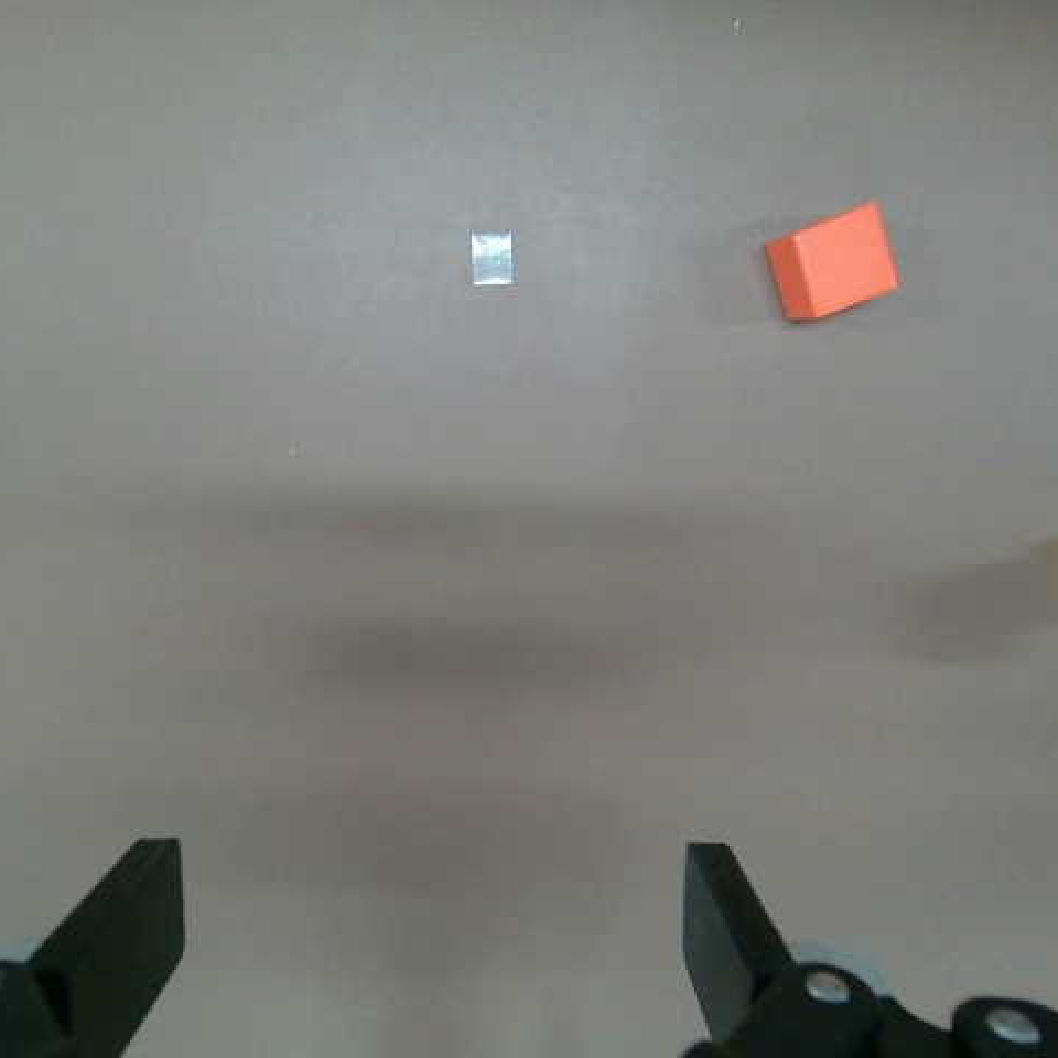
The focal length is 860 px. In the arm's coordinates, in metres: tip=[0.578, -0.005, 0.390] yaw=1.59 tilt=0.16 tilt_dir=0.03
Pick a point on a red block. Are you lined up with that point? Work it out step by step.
Red block: pixel (832, 265)
Going straight down, the gripper lands at: (471, 486)
Offset right in the image: about 0.204 m
Offset up in the image: about 0.128 m
Image right, in the arm's axes = (cos(yaw), sin(yaw)) = (cos(1.59), sin(1.59)) = (-0.019, 1.000)
Image up, in the arm's axes = (-sin(yaw), cos(yaw)) = (-1.000, -0.019)
Move = offset right * image right + offset up * image up = 0.204 * (-0.019, 1.000) + 0.128 * (-1.000, -0.019) = (-0.132, 0.202) m
New position = tip + move = (0.578, -0.005) + (-0.132, 0.202) = (0.446, 0.197) m
Distance to move = sqrt((-0.132)^2 + 0.202^2) = 0.241 m
Lined up (within 0.02 m)? 0.241 >= 0.02, so no
